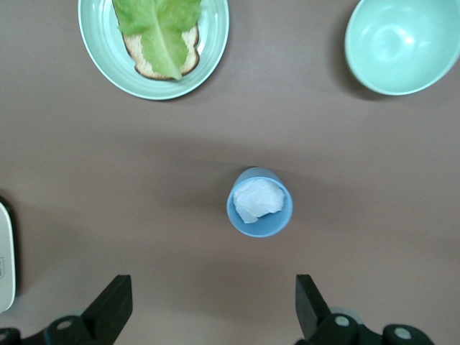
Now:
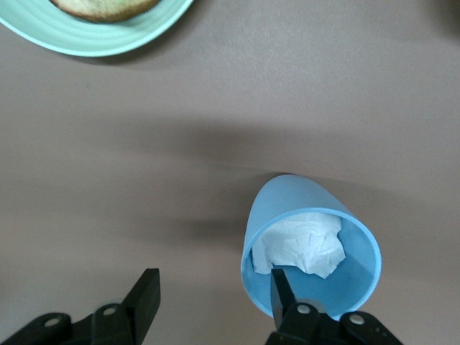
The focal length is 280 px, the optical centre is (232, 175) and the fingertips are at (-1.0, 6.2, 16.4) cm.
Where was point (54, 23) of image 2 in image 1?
[135, 80]
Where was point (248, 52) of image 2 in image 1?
[239, 96]
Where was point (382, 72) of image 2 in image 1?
[312, 109]
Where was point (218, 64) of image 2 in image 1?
[223, 103]
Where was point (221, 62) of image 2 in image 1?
[225, 102]
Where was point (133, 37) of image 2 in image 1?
[177, 88]
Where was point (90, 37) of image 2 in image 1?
[154, 87]
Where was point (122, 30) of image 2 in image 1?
[171, 84]
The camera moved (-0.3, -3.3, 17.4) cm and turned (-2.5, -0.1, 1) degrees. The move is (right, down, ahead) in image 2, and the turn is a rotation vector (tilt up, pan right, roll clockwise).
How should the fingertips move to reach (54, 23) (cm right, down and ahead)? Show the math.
Match in image 1: (135, 80)
Lens distortion: small
Without the rotation = (135, 80) rotated by (2.5, 0.1, -1) degrees = (132, 68)
Shift in x = 132 − 54 = 78 px
Pixels from centre = 132 − 232 = -100 px
Depth = (focal length × move right − pixels from centre × move ahead) / shift = (280 × (-0.3) − (-100) × 17.4) / 78 = (-84 − (-1740)) / 78 = 1656 / 78 = 21.2 cm
Right of the camera ≈ -13.6 cm
Down from the camera ≈ -11.6 cm
From the fingertips = (right, down, depth) − fingertips = (-13.6, -11.6, 21.2) − (-1.0, 6.2, 16.4) = (-12.6, -17.8, 4.8) cm
Would the fingertips close on that exact spot? no
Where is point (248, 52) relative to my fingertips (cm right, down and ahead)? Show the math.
Match in image 1: (239, 96)
Lens distortion: small
Without the rotation = (239, 96) rotated by (2.5, 0.1, -1) degrees = (238, 83)
Shift in y = 83 − 52 = 31 px
Pixels from centre = 83 − 175 = -92 px
Depth = (focal length × move down − pixels from centre × move ahead) / shift = (280 × (-3.3) − (-92) × 17.4) / 31 = (-924 − (-1600.8)) / 31 = 676.8 / 31 = 21.8 cm
Right of the camera = (x − centre x) × depth / focal length = (248 − 232) × 21.8 / 280 = 1.2 cm
Down from the camera = (y − centre y) × depth / focal length = (52 − 175) × 21.8 / 280 = -9.6 cm
From the fingertips = (right, down, depth) − fingertips = (1.2, -9.6, 21.8) − (-1.0, 6.2, 16.4) = (2.2, -15.8, 5.4) cm
Would the fingertips close on that exact spot? no
